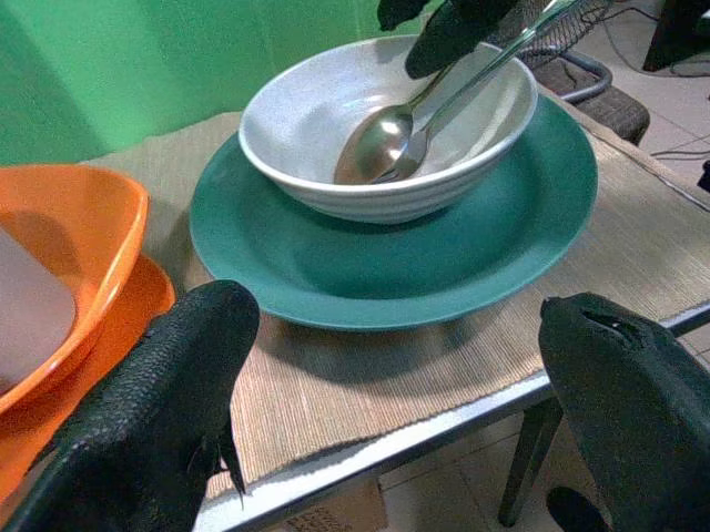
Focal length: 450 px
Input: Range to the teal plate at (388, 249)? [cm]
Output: The depth is 25.0 centimetres.
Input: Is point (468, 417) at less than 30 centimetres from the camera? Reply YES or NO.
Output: YES
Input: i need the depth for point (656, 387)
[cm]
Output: That's 6.4 centimetres.
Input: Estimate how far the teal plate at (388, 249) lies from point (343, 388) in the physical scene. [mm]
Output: My estimate is 82 millimetres.
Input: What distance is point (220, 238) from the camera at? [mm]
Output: About 245 millimetres.
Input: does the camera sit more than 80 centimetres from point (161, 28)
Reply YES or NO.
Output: NO
